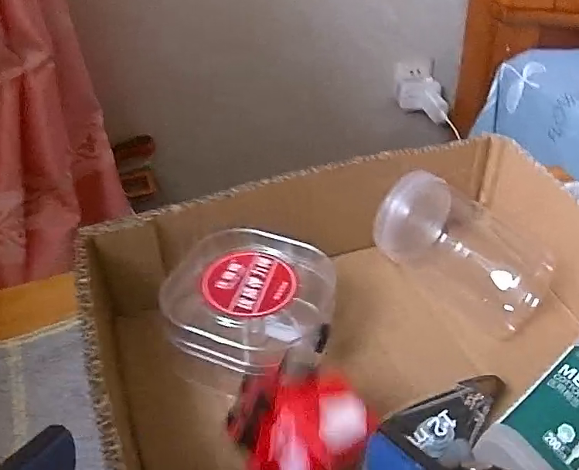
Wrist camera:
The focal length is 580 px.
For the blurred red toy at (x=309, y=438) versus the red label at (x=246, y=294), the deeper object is the red label.
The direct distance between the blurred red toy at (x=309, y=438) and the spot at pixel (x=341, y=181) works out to 5.8in.
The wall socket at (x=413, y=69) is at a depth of 42.9in.
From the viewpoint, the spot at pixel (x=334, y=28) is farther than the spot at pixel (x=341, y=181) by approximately 26.9in.
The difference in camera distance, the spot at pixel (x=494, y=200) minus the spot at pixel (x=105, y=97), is -22.5in.
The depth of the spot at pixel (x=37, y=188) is 24.3in.
